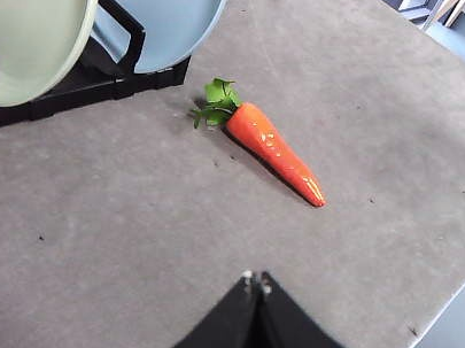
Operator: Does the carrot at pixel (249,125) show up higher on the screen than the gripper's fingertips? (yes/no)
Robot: yes
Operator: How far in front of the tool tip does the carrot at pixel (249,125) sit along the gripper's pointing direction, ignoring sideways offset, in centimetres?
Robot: 42.8 centimetres
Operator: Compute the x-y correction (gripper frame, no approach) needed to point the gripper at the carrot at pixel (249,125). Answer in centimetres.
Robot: left: 0.7 centimetres, down: 6.4 centimetres
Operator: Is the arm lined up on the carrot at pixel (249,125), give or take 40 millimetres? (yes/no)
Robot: no
